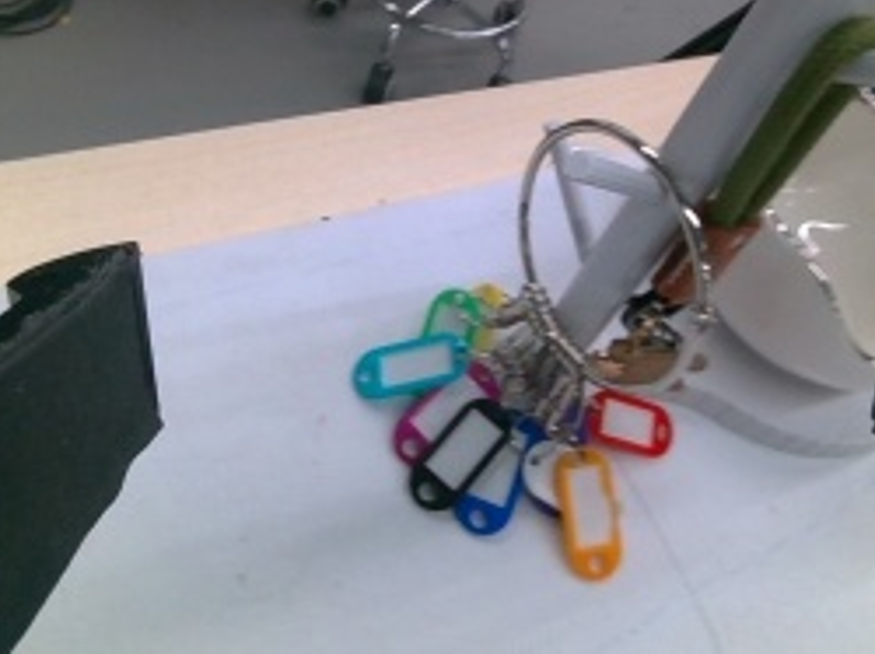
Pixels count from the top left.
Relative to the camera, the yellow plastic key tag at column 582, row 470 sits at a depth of 28.9 centimeters.
